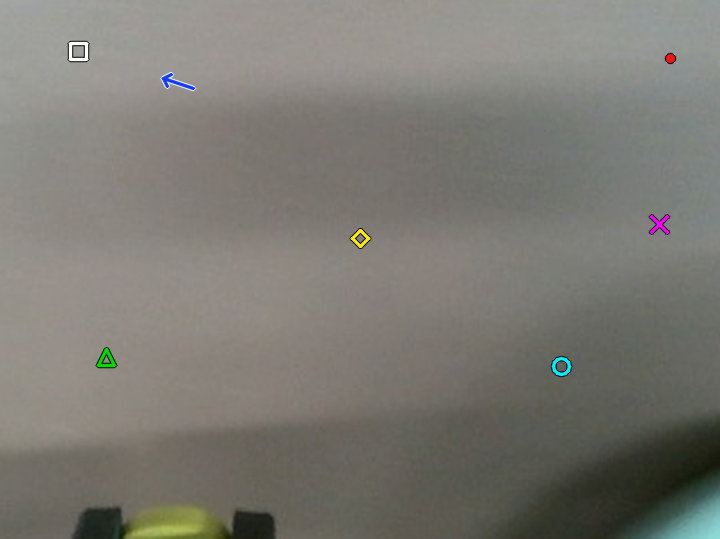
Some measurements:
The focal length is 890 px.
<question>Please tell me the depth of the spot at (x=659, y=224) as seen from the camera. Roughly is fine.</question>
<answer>Estimated at 21 cm.</answer>
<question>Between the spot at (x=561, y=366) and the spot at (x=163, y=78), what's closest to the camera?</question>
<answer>The spot at (x=163, y=78) is the nearer one.</answer>
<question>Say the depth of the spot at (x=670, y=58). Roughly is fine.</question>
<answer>It's about 20 cm away.</answer>
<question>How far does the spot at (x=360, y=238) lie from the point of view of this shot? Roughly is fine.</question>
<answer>20 cm or so.</answer>
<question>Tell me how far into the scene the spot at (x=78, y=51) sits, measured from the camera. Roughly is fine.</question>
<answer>18 cm or so.</answer>
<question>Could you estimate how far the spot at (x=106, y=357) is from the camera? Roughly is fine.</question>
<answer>Its depth is about 20 cm.</answer>
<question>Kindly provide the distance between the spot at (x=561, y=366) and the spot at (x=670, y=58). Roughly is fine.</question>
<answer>My estimate is 7 cm.</answer>
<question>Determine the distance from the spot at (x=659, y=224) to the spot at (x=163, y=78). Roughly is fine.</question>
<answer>Straight line: 12 cm.</answer>
